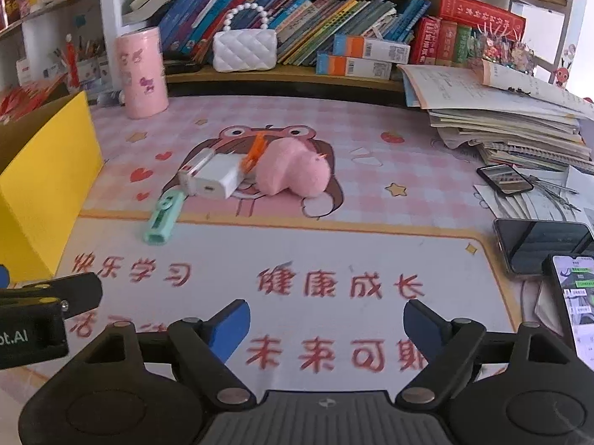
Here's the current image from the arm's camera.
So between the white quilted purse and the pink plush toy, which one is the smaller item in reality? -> The pink plush toy
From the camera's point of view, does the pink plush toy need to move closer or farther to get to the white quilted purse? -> Farther
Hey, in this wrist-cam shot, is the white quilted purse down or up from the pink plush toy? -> Up
